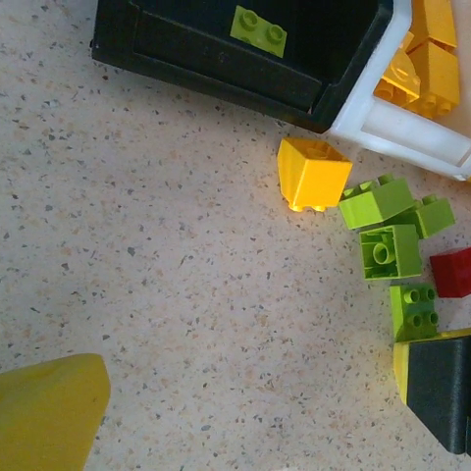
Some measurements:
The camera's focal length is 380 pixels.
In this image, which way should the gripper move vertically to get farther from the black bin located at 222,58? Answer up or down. down
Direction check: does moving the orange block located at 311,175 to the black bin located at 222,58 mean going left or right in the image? left
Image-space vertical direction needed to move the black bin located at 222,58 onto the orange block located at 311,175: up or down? down
